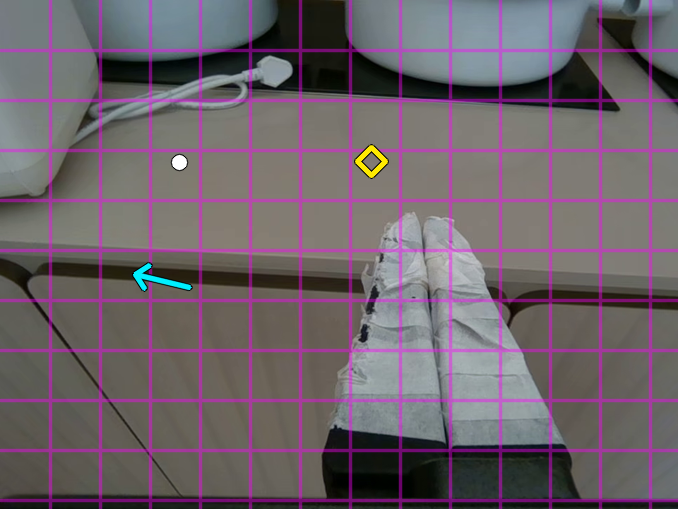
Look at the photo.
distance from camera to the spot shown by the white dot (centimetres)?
Its depth is about 45 cm.

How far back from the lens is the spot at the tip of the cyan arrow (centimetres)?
I'd say 40 cm.

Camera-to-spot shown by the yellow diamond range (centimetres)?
It's about 45 cm away.

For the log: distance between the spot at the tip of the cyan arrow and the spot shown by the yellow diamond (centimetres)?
Around 23 cm.

